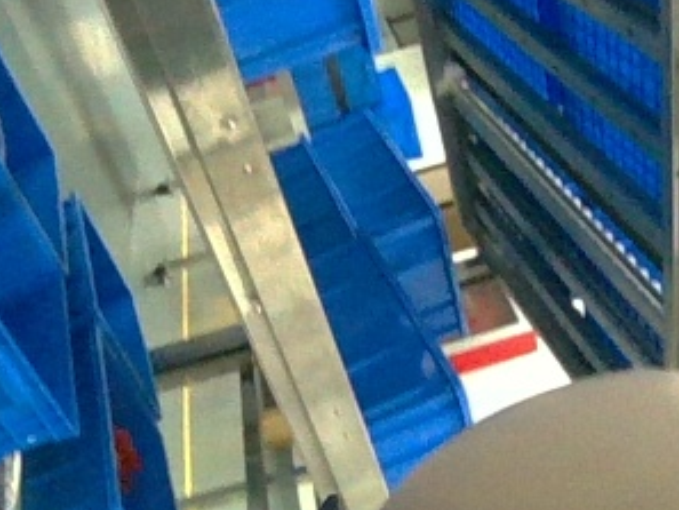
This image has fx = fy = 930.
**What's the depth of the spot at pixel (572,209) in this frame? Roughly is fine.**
Somewhere near 166 centimetres.

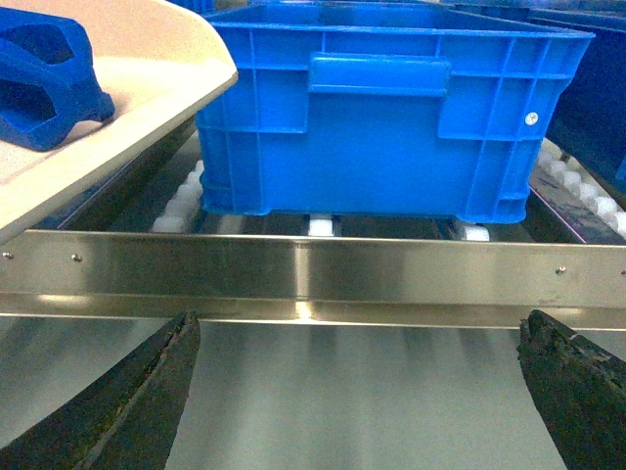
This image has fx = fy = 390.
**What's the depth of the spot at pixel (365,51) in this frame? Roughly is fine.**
Somewhere near 29 centimetres.

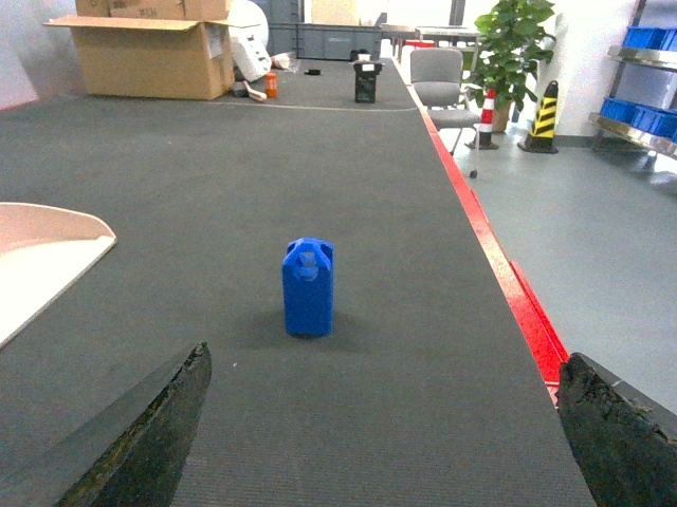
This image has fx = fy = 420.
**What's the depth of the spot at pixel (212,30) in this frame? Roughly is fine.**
Somewhere near 144 centimetres.

